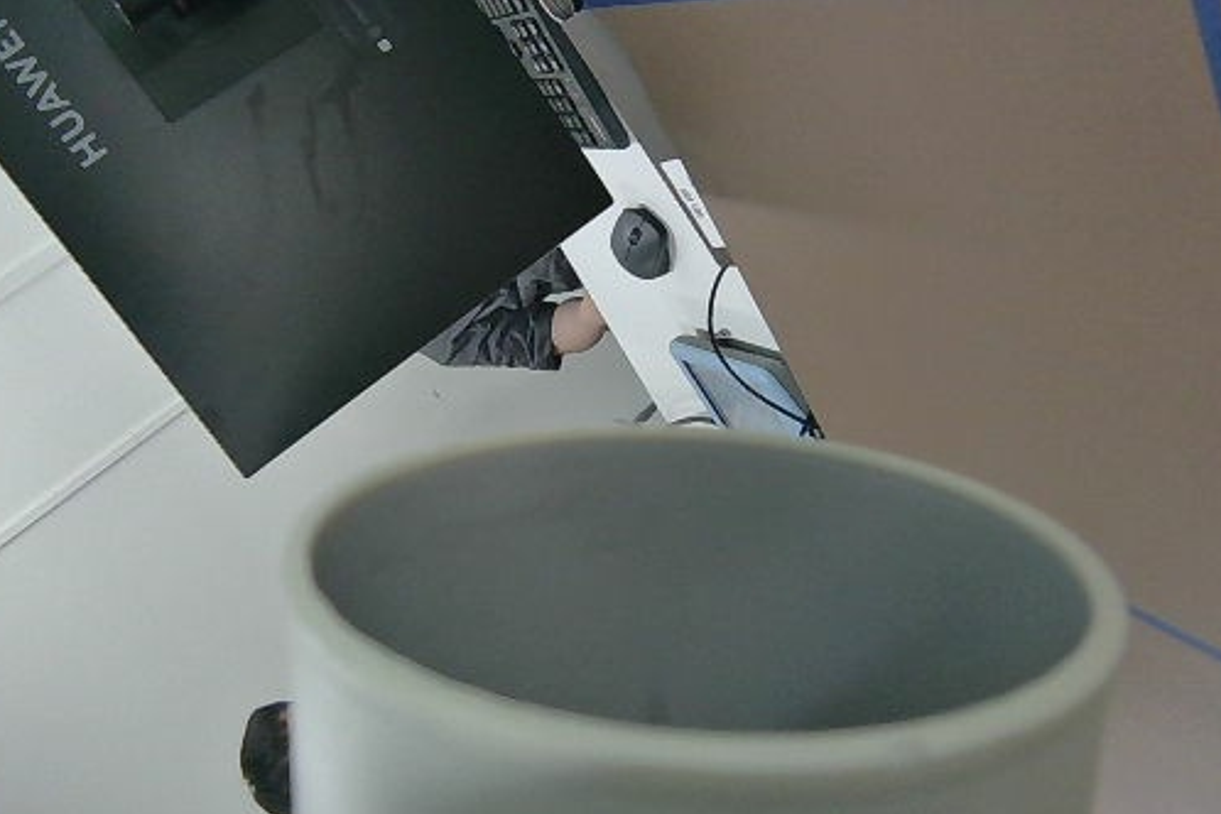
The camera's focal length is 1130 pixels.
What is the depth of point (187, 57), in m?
0.727
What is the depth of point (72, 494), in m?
2.499
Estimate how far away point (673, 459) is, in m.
0.150
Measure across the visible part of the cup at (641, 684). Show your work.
Real size ≈ 6.9 cm
Opposite edges: (295, 684), (1109, 684)
Size in the image = 1109 - 295 = 814 px
